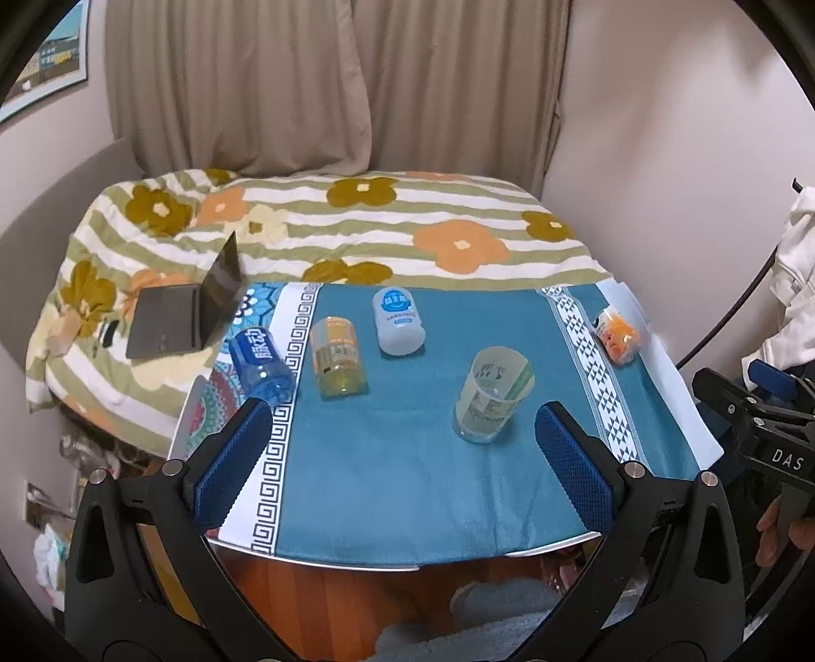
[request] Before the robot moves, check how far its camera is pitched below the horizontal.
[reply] ~48°
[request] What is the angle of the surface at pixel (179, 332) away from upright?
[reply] ~74°
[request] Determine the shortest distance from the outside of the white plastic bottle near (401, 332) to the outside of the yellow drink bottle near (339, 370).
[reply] ~3.0 cm
